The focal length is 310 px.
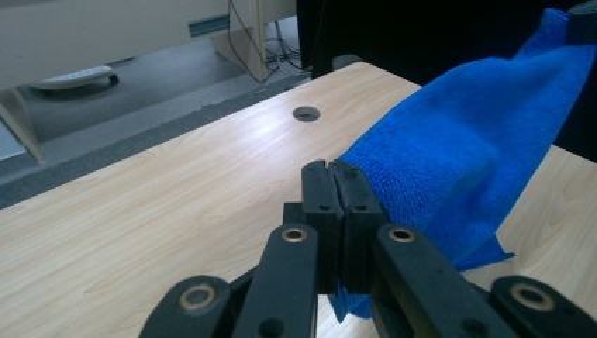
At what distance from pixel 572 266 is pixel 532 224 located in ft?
0.191

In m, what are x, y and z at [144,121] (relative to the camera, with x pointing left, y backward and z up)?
(0.769, -1.512, 0.235)

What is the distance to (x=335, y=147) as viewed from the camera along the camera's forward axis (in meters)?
0.484

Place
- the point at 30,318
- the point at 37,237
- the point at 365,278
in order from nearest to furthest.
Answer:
the point at 365,278
the point at 30,318
the point at 37,237

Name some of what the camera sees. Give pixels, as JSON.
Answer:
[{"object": "cloth", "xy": [465, 148]}]

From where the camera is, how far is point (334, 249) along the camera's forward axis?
8.0cm

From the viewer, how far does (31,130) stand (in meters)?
1.398

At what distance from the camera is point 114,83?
1.769 metres

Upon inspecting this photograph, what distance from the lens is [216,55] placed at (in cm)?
207.1

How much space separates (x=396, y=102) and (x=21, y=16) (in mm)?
1292

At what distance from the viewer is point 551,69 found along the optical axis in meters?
0.202

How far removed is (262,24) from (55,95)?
1.201 metres

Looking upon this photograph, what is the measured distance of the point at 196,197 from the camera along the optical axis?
0.404 m

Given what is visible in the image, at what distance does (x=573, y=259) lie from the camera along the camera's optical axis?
1.136 feet

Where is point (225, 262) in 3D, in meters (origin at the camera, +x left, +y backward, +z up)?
(0.081, -0.337, -0.103)

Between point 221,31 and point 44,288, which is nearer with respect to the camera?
point 44,288

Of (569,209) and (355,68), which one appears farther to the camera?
(355,68)

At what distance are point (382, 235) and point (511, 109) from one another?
0.166 metres
